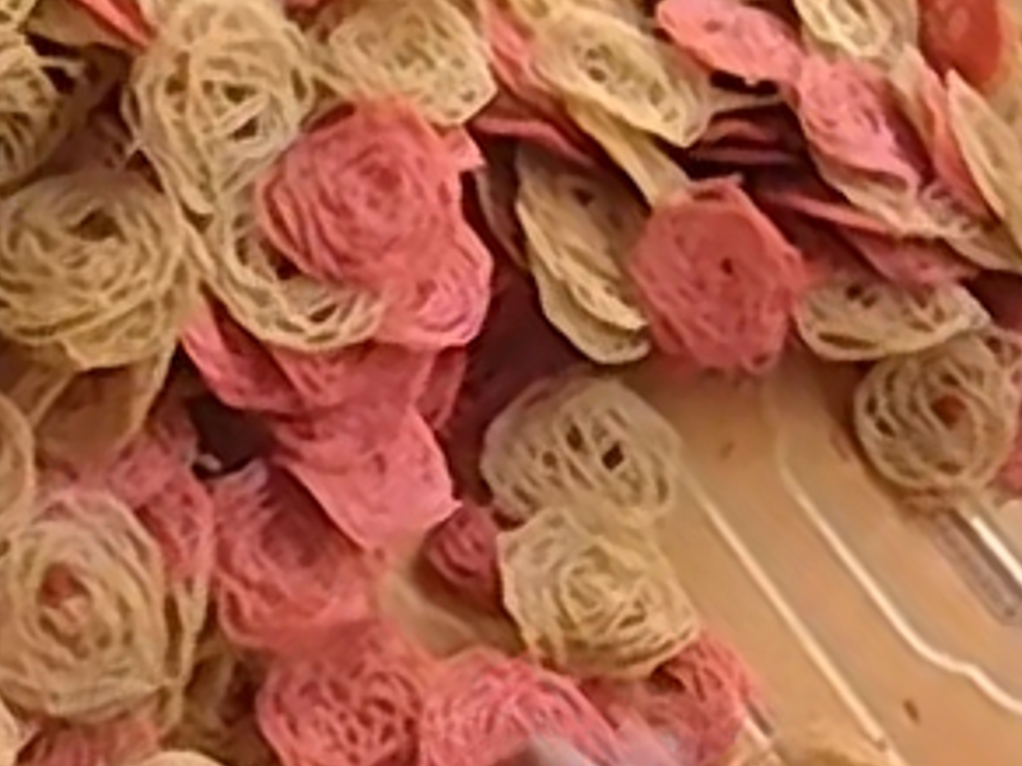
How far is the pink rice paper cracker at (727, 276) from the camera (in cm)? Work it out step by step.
Edge pixels: (723, 179), (723, 374)
Physical size ≈ 6.7 cm
Apparent size = 374 − 179 = 195 px
Focal length ≈ 2000 px
Depth = focal length × physical size / apparent size = 2000 × 6.7 / 195 = 68.7 cm
